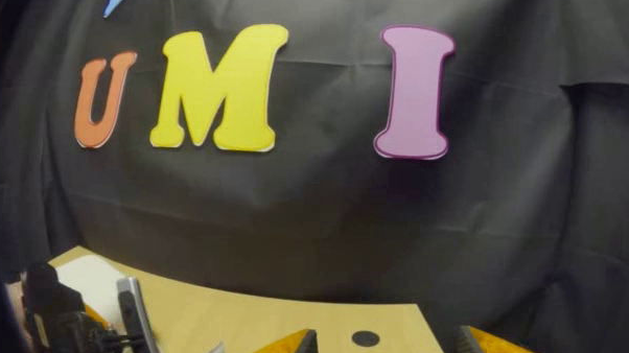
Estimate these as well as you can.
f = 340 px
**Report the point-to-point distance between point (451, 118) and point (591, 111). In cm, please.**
40.4 centimeters.

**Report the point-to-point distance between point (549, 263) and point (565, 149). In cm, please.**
35.7 centimeters.

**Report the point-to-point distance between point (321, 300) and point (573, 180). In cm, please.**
74.7 centimeters.

